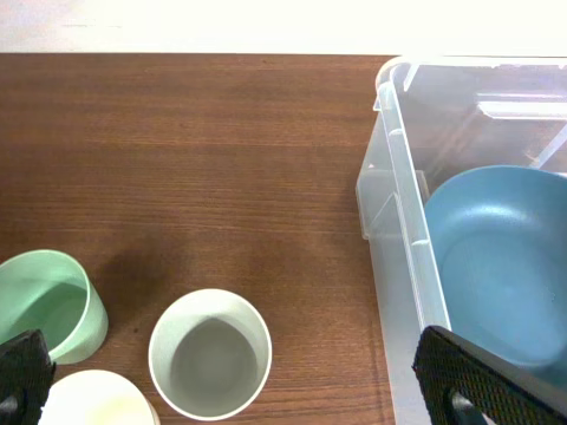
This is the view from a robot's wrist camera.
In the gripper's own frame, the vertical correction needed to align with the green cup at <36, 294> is 0.122 m down.
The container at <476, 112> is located 0.314 m from the end effector's fingertips.
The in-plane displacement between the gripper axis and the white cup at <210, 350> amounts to 0.021 m to the left and 0.167 m down.
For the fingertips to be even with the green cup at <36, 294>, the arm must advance 0.176 m.
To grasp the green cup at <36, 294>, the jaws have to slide left.
